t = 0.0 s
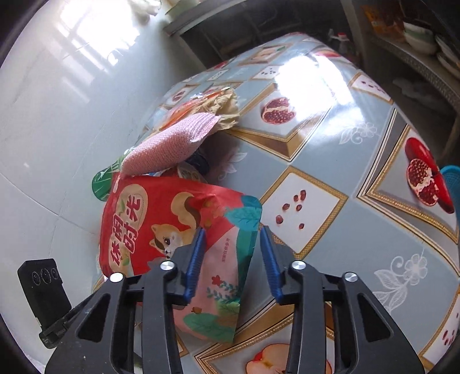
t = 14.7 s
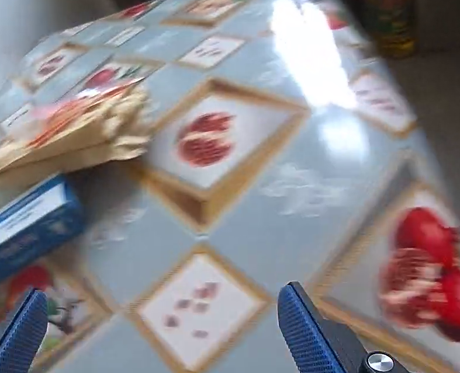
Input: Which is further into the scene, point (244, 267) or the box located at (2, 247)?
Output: The box located at (2, 247).
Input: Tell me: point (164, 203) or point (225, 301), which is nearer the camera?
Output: Point (225, 301).
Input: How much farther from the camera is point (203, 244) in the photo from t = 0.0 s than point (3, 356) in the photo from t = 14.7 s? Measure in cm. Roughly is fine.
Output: 3 centimetres.
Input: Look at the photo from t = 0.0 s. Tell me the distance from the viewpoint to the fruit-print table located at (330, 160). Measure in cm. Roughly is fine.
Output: 14 centimetres.
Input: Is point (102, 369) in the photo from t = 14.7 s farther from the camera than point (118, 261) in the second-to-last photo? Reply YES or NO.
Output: YES.
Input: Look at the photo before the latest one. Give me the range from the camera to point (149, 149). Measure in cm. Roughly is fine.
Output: 13 centimetres.
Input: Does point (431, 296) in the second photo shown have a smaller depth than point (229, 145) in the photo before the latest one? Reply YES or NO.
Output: YES.
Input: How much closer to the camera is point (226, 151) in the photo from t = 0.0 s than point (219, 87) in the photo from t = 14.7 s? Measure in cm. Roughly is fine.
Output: 10 centimetres.
